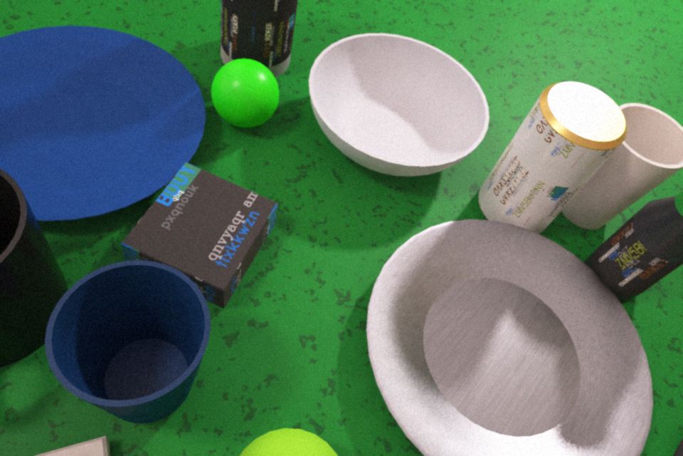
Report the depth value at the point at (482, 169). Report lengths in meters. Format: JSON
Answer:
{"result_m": 0.509}
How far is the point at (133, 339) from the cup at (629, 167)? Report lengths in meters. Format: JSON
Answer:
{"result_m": 0.380}
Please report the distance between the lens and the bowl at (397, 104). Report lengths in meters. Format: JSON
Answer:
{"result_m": 0.529}
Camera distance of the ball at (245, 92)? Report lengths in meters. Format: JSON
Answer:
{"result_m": 0.440}
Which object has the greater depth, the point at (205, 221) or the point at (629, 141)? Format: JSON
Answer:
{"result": "point at (629, 141)"}
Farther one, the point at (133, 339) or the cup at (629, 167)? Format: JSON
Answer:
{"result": "cup at (629, 167)"}
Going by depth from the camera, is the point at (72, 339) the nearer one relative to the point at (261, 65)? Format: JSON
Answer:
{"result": true}
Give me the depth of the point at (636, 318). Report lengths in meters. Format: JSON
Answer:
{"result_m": 0.449}
